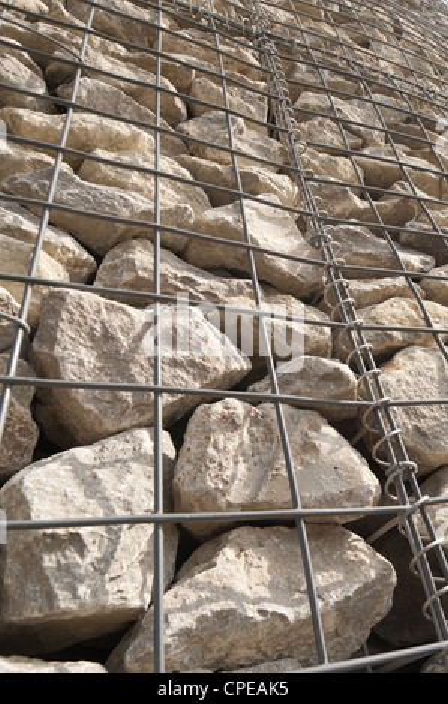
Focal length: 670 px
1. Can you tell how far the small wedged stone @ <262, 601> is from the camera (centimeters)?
40
